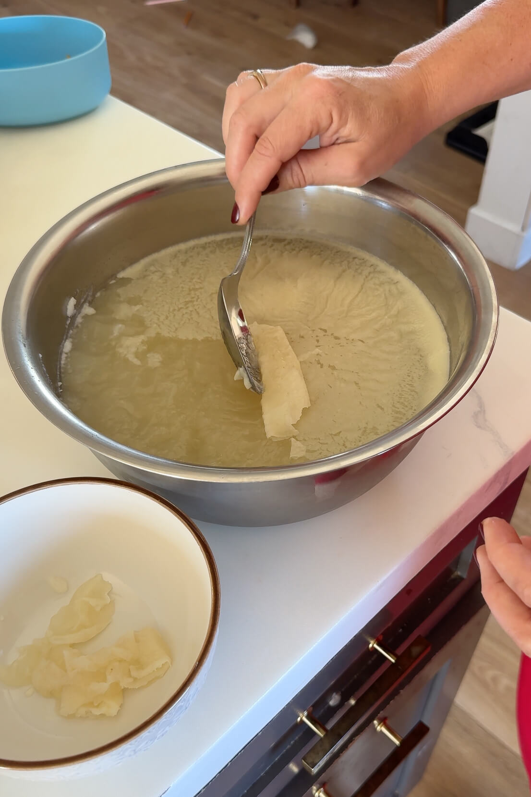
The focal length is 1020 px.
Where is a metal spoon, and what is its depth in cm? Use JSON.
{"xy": [238, 320], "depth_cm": 65.4}
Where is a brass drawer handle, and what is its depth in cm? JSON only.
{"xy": [360, 707], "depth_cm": 63.3}
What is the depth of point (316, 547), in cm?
57.3
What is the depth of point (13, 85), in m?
0.847
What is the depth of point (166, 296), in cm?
70.6
